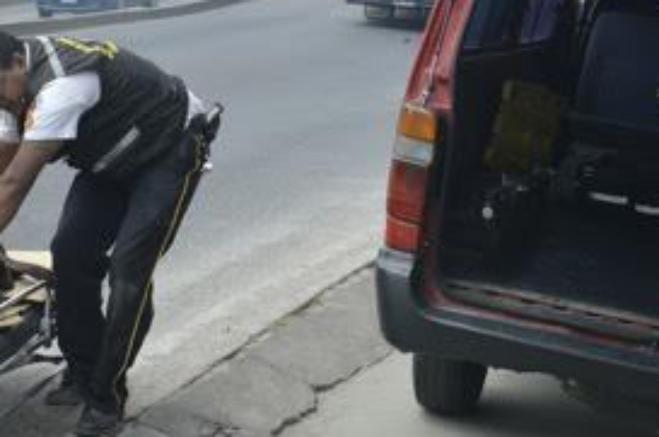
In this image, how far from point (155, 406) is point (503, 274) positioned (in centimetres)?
131

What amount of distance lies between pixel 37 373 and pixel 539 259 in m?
1.93

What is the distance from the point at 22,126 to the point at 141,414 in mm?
1068

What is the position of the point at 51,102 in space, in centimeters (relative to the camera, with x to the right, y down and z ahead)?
(-86, -36, 494)

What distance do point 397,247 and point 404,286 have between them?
13 cm

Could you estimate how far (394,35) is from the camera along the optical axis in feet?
94.4

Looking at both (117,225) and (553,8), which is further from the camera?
(553,8)

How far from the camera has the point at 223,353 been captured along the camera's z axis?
6312mm

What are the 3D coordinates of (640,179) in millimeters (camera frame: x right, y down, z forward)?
(1315, -164, 6796)

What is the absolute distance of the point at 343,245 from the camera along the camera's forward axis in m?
9.30

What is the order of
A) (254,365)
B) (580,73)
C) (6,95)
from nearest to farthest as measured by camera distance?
(6,95)
(254,365)
(580,73)

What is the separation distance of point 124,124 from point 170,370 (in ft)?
4.17

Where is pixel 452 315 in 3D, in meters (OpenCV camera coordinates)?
(0.38, 0.30, 4.99)

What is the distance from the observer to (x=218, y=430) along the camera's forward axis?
5.45 m

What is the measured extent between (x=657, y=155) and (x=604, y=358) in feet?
7.88

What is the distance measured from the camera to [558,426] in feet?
19.5

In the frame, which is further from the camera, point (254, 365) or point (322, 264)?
point (322, 264)

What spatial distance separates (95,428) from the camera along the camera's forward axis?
5.17 m

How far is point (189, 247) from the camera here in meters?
9.07

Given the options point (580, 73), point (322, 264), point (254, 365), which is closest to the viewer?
point (254, 365)

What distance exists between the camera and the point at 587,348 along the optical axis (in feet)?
15.9

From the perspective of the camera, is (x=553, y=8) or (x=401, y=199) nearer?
(x=401, y=199)

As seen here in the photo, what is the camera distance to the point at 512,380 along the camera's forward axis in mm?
6510
